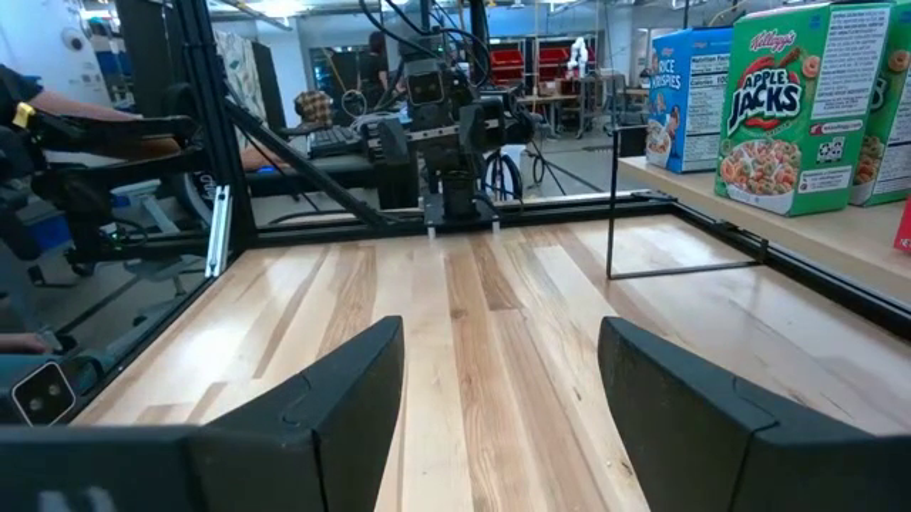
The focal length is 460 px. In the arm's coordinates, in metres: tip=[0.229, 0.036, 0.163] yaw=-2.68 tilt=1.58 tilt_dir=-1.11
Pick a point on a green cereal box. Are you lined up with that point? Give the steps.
Green cereal box: at (804, 49)
Where the gripper would land, going straight down: below the image
Gap right in the image: about 0.192 m
Gap up in the image: about 0.191 m
Image right, in the arm's axes = (cos(yaw), sin(yaw)) = (cos(-2.68), sin(-2.68)) = (-0.895, -0.445)
Image up, in the arm's axes = (-sin(yaw), cos(yaw)) = (0.445, -0.895)
Move = gap right * image right + gap up * image up = 0.192 * (-0.895, -0.445) + 0.191 * (0.445, -0.895) = (-0.087, -0.256) m
Target = tip + move = (0.229, 0.036) + (-0.087, -0.256) = (0.142, -0.220) m
Length of the move = sqrt((-0.087)^2 + (-0.256)^2) = 0.270 m
Lined up (within 0.02 m)? 0.270 >= 0.02, so no
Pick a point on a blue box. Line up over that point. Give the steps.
Blue box: at (691, 51)
Where the gripper would land, going straight down: below the image
Gap right in the image: about 0.191 m
Gap up in the image: about 0.330 m
Image right, in the arm's axes = (cos(yaw), sin(yaw)) = (cos(-2.68), sin(-2.68)) = (-0.895, -0.445)
Image up, in the arm's axes = (-sin(yaw), cos(yaw)) = (0.445, -0.895)
Move = gap right * image right + gap up * image up = 0.191 * (-0.895, -0.445) + 0.330 * (0.445, -0.895) = (-0.024, -0.380) m
Target = tip + move = (0.229, 0.036) + (-0.024, -0.380) = (0.205, -0.344) m
Length of the move = sqrt((-0.024)^2 + (-0.380)^2) = 0.381 m
Lined up already (within 0.02 m)? 0.381 >= 0.02, so no
